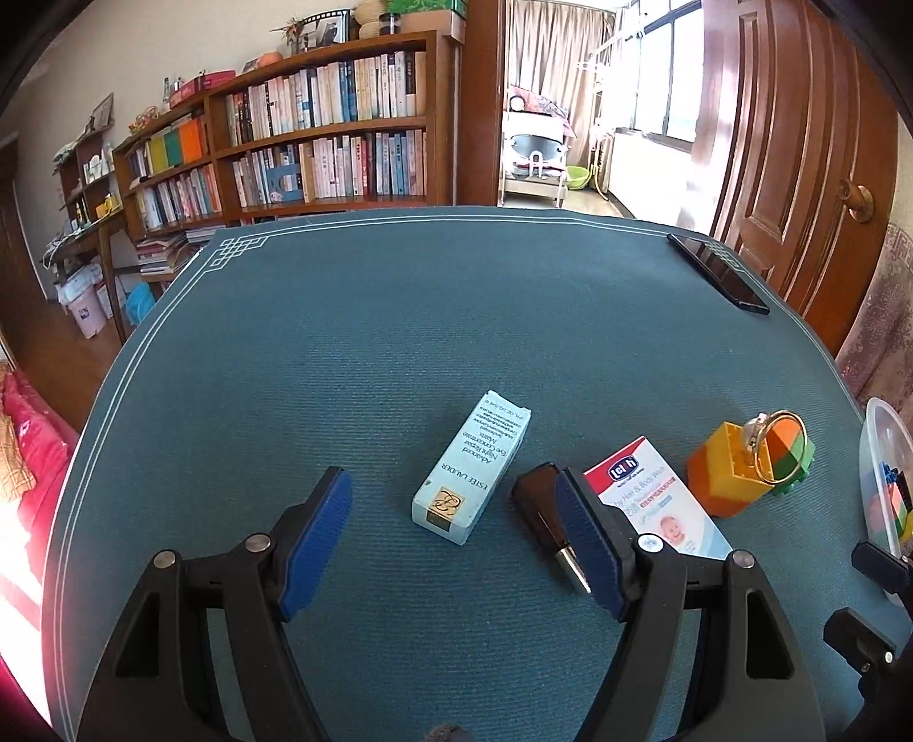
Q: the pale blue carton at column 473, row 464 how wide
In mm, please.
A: I'd estimate 25 mm.
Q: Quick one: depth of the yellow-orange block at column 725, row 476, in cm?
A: 12 cm from the camera.
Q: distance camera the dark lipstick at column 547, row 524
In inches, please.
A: Close to 5 in.
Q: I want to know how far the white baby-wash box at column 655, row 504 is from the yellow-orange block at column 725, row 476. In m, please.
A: About 0.04 m, straight-line.
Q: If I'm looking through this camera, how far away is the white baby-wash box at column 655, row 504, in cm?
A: About 12 cm.
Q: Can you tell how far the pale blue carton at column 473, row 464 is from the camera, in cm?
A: Around 14 cm.
